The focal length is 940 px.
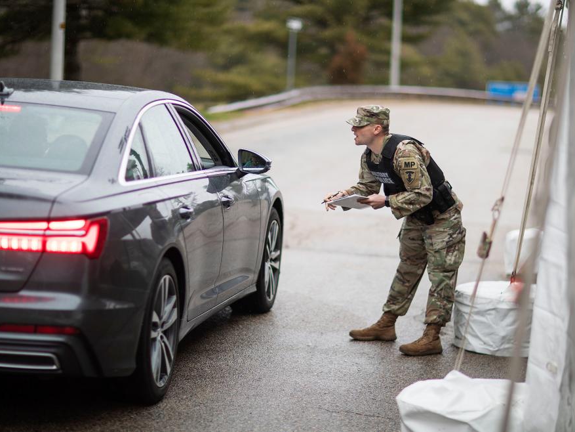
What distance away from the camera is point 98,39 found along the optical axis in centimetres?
2583

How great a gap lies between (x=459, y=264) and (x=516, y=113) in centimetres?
3480

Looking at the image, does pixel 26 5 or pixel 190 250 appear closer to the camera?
pixel 190 250

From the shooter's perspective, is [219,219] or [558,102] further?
[219,219]

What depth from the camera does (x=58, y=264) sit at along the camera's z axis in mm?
3988

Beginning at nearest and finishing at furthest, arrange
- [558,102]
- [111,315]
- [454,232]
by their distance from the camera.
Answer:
[558,102] → [111,315] → [454,232]

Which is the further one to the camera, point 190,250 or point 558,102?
point 190,250

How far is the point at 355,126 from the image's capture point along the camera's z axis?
6.22m

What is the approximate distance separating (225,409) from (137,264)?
1.04m

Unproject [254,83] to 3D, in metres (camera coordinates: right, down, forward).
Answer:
(-2.01, -8.08, 57.20)

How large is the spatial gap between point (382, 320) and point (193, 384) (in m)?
1.84

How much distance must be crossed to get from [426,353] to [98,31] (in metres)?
20.7

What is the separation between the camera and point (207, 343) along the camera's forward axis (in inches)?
250

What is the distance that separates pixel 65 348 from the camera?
402 cm

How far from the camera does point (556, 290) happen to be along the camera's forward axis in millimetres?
3960

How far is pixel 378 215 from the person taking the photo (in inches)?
537

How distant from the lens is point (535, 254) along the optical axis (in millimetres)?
3052

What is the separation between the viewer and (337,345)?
21.4 feet

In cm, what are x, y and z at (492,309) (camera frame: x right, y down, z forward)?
(139, 64, 637)

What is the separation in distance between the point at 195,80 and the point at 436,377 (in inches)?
2200

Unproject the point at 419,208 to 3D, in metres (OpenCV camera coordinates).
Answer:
(0.87, -0.05, 6.16)

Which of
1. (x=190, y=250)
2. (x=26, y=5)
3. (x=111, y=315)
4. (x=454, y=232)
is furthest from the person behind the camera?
(x=26, y=5)

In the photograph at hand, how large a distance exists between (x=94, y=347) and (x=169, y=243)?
2.51ft
